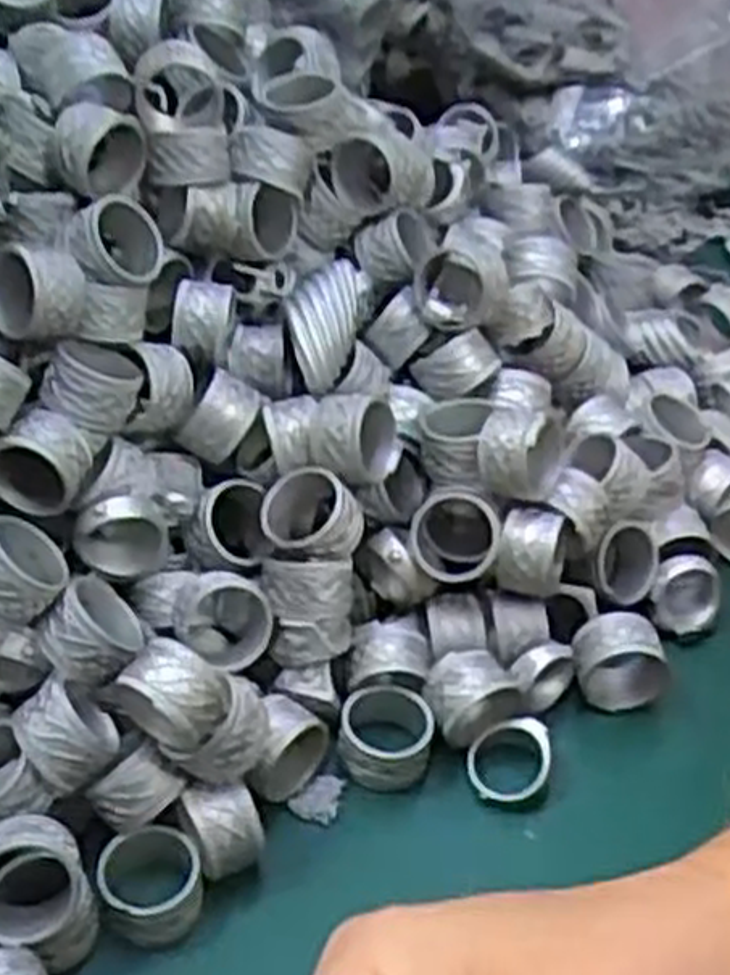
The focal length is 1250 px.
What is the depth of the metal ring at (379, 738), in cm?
37.5
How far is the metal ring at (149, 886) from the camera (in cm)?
33.7
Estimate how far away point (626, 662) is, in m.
0.382
